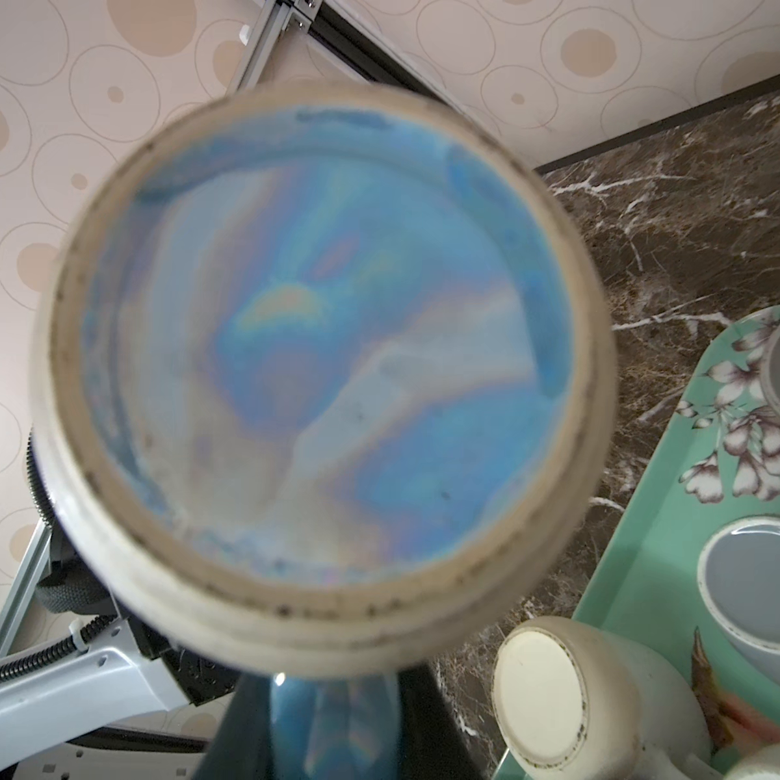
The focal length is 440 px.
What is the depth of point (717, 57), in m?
0.413
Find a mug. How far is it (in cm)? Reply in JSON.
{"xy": [596, 708], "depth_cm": 23.2}
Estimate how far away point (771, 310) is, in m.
0.297
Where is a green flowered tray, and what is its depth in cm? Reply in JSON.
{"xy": [730, 467], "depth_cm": 29.9}
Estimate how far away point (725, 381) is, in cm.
32.0
